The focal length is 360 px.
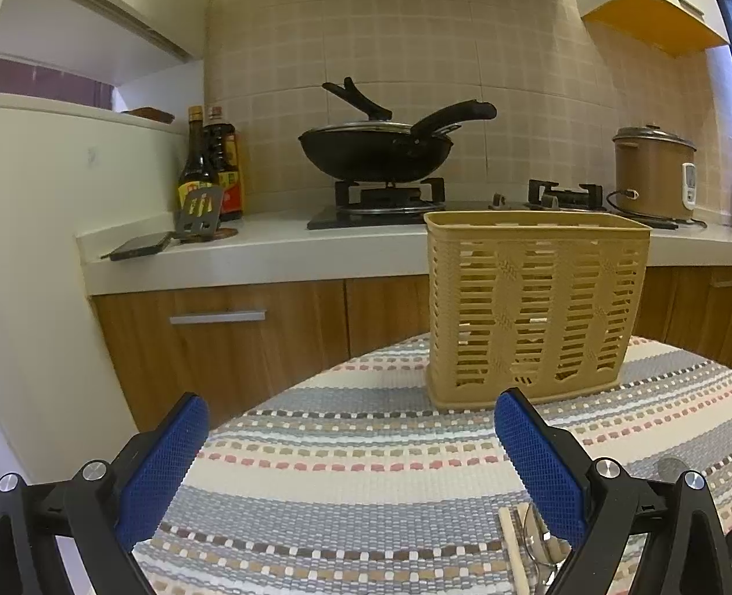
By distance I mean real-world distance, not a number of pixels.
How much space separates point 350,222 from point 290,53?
68.6 cm

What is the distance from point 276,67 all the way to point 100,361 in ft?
2.84

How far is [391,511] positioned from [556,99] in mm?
1173

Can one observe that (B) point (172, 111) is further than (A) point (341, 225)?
Yes

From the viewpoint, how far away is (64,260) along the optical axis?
0.37m

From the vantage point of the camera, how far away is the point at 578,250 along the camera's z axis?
0.712ft

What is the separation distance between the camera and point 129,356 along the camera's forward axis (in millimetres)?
466

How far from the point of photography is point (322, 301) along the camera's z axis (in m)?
0.45

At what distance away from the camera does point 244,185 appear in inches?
37.04

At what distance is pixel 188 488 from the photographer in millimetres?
195

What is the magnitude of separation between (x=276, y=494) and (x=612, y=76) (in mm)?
1430

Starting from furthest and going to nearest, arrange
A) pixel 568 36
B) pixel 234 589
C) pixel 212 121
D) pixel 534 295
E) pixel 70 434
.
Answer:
1. pixel 568 36
2. pixel 212 121
3. pixel 70 434
4. pixel 534 295
5. pixel 234 589

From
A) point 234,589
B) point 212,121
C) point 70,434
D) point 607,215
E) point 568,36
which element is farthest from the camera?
point 568,36

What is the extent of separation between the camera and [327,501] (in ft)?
0.64

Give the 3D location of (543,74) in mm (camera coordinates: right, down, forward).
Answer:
(559, -688, 853)

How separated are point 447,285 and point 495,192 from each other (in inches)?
33.72

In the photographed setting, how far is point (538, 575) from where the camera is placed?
0.414 feet

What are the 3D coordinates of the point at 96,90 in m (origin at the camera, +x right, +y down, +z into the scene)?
(-0.900, -0.701, 0.792)

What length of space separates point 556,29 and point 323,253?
1.13m

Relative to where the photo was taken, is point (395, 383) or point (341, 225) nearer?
point (395, 383)

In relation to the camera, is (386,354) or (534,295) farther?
(386,354)

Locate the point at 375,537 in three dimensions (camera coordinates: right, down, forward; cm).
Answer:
(0.6, 13.4, 16.7)

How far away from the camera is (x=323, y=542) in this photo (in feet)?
0.54
